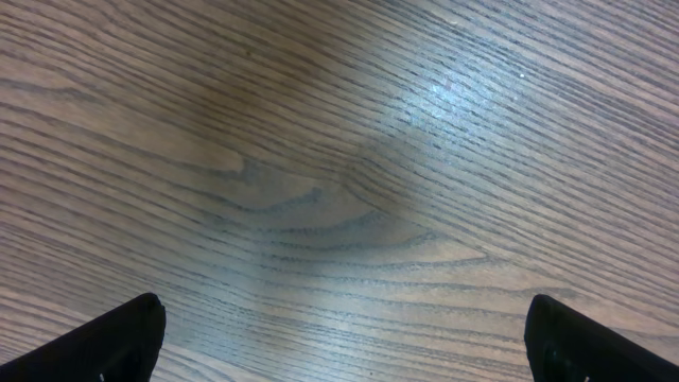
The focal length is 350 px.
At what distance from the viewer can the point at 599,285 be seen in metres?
0.186

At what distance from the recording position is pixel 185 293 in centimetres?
19.0

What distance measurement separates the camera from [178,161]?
0.168 metres

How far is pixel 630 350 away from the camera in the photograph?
63mm

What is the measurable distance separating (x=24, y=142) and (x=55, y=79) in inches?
1.47

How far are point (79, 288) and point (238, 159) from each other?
0.121 m

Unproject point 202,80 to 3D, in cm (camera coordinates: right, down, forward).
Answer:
(-6.4, -5.1, 15.7)

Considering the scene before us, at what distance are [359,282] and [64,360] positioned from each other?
0.139m

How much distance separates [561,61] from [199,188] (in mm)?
180

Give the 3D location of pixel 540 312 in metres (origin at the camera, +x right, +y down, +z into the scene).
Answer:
(0.048, 0.029, 0.083)

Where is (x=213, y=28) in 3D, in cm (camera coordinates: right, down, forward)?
(-5.6, -7.2, 15.0)

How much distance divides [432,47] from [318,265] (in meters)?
0.120

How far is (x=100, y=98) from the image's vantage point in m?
0.160

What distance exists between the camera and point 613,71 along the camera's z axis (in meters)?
0.154

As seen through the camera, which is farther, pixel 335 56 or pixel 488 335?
pixel 488 335

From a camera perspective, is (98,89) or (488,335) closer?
(98,89)

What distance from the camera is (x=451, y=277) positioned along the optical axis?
18.5cm

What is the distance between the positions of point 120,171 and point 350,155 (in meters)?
0.115

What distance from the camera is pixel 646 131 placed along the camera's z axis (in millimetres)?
161

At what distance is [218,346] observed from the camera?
0.201 meters
